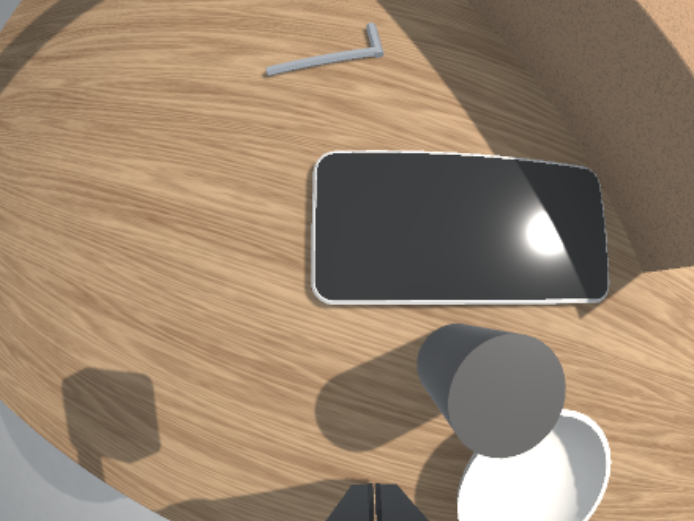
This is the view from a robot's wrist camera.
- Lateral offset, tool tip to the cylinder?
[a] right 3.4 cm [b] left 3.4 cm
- [a]
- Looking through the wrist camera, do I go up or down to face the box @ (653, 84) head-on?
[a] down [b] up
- [b]
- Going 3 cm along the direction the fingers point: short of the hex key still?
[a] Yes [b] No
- [b]
